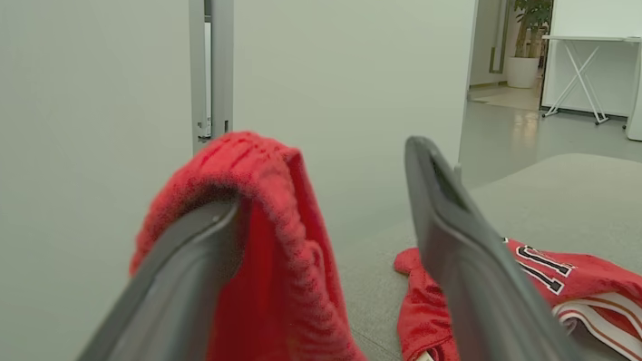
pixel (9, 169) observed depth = 0.574m
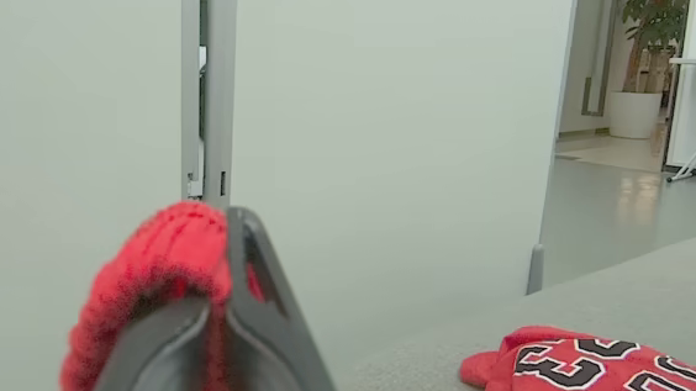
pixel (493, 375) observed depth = 0.567m
